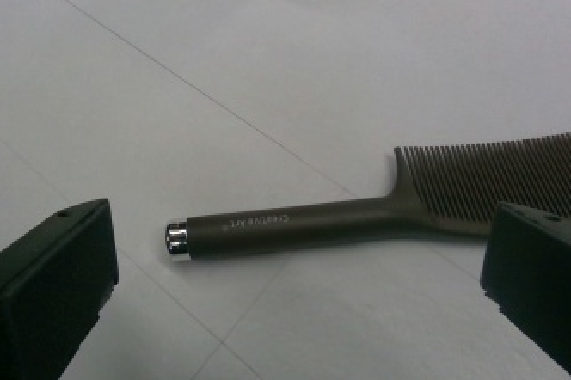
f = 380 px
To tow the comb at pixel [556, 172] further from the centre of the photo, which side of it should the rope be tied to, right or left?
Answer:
Right.
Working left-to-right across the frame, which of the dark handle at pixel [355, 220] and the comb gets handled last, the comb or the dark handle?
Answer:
The comb.
